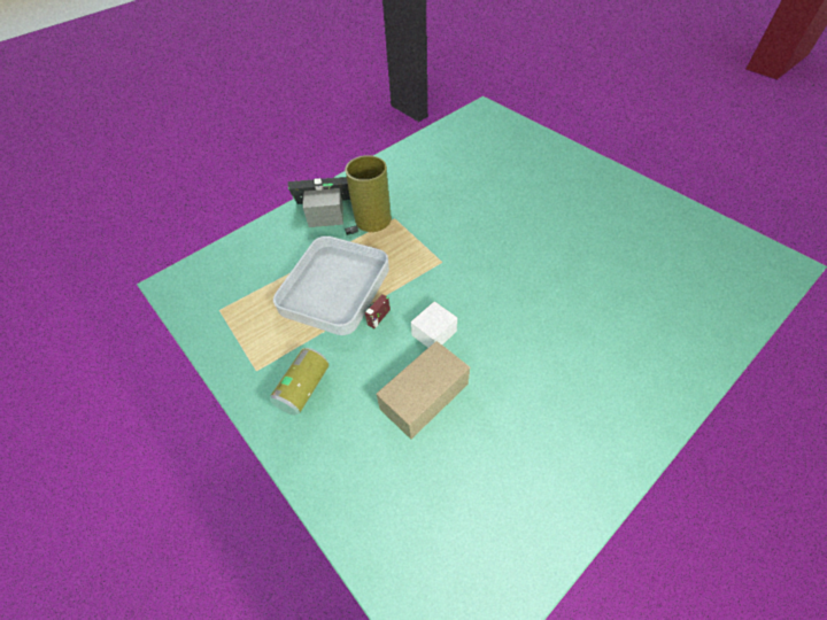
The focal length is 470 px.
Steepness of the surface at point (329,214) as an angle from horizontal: 90°
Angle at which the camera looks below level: 53°
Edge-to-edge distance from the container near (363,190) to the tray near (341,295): 8 cm
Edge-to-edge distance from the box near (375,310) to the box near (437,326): 8 cm
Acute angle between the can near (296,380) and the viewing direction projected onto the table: 27°
